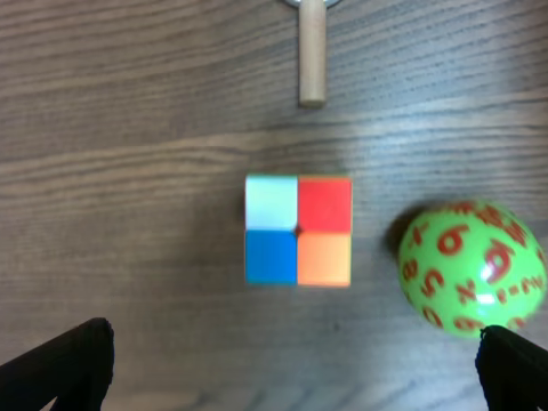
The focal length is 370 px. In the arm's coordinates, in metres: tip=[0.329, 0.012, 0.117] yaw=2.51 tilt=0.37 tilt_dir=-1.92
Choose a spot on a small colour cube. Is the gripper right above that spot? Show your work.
Small colour cube: at (296, 204)
Going straight down, the gripper lands at: (315, 263)
Offset right in the image ≈ -0.010 m
Offset up in the image ≈ 0.027 m
Image right, in the arm's axes = (cos(yaw), sin(yaw)) = (cos(2.51), sin(2.51)) = (-0.807, 0.590)
Image up, in the arm's axes = (-sin(yaw), cos(yaw)) = (-0.590, -0.807)
Move = offset right * image right + offset up * image up = -0.010 * (-0.807, 0.590) + 0.027 * (-0.590, -0.807) = (-0.008, -0.028) m
New position = tip + move = (0.329, 0.012) + (-0.008, -0.028) = (0.321, -0.016) m
Distance to move = sqrt((-0.008)^2 + (-0.028)^2) = 0.029 m
Lined up (within 0.02 m)? 0.029 >= 0.02, so no
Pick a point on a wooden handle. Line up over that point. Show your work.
Wooden handle: at (314, 57)
Going straight down, the gripper lands at: (315, 263)
Offset right in the image ≈ -0.004 m
Offset up in the image ≈ 0.102 m
Image right, in the arm's axes = (cos(yaw), sin(yaw)) = (cos(2.51), sin(2.51)) = (-0.807, 0.590)
Image up, in the arm's axes = (-sin(yaw), cos(yaw)) = (-0.590, -0.807)
Move = offset right * image right + offset up * image up = -0.004 * (-0.807, 0.590) + 0.102 * (-0.590, -0.807) = (-0.057, -0.085) m
New position = tip + move = (0.329, 0.012) + (-0.057, -0.085) = (0.272, -0.073) m
Distance to move = sqrt((-0.057)^2 + (-0.085)^2) = 0.102 m
Already lined up (within 0.02 m)? 0.102 >= 0.02, so no
